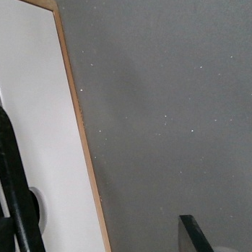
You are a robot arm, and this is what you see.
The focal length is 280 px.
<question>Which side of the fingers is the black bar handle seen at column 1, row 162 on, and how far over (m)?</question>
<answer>0.046 m to the left</answer>
